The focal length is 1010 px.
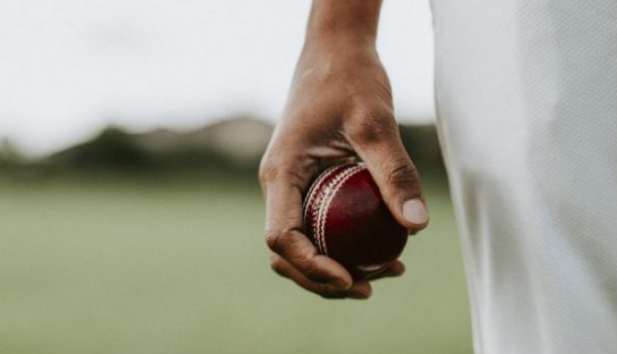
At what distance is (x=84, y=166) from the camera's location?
37066 mm

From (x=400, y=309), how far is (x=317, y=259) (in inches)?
263

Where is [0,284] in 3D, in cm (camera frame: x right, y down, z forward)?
(-281, 98, 906)

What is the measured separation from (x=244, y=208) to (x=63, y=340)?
1886 cm

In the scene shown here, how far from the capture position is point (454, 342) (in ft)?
20.9

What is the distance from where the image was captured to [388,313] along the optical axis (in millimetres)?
7471

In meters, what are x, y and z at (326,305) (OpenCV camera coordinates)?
(0.13, 0.99, 7.80)

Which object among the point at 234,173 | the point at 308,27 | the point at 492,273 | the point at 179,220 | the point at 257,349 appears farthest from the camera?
the point at 234,173

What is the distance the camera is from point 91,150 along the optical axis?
121ft

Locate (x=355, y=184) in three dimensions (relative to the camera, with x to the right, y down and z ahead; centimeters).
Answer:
(6, 1, 131)

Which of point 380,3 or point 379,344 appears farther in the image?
point 379,344

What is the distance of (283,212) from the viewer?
117 centimetres

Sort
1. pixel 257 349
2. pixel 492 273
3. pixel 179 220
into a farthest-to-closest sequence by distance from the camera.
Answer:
1. pixel 179 220
2. pixel 257 349
3. pixel 492 273

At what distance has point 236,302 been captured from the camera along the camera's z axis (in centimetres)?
810

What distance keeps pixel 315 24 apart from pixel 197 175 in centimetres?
3540

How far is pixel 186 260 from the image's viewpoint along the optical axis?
12.1m

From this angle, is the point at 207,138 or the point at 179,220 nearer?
the point at 179,220

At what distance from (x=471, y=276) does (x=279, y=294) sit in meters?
7.72

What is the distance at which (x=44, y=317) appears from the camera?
700 centimetres

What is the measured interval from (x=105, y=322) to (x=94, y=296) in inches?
61.5

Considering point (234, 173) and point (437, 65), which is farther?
point (234, 173)

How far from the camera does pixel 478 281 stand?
40.5 inches

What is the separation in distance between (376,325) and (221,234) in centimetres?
996
